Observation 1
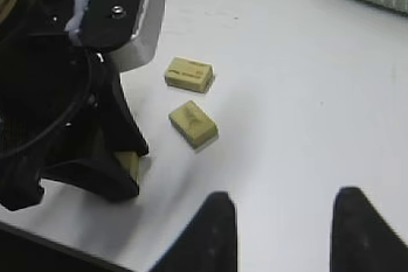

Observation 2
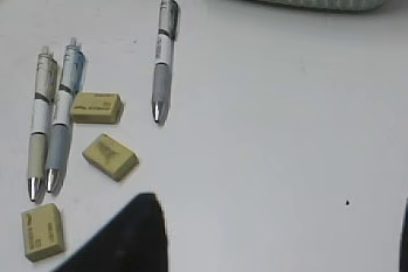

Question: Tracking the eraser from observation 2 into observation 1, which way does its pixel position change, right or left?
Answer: Right

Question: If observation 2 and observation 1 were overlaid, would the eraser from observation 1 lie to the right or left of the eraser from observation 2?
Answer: Right

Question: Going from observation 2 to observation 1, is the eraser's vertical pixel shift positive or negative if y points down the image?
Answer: Negative

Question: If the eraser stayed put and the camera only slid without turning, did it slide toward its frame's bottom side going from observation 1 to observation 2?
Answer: No

